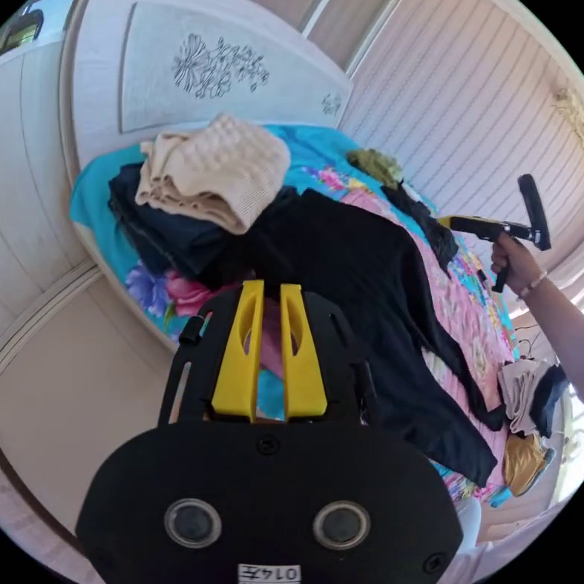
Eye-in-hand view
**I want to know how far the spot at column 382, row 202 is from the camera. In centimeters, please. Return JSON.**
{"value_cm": 101.8}

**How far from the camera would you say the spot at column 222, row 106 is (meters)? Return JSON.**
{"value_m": 0.609}

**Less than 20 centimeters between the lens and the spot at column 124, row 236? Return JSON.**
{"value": false}

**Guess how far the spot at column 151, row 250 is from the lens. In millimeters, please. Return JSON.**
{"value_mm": 301}

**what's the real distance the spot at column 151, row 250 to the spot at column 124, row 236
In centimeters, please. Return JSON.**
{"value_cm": 13.4}

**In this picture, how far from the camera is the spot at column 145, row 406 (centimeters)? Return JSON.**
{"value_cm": 70.4}

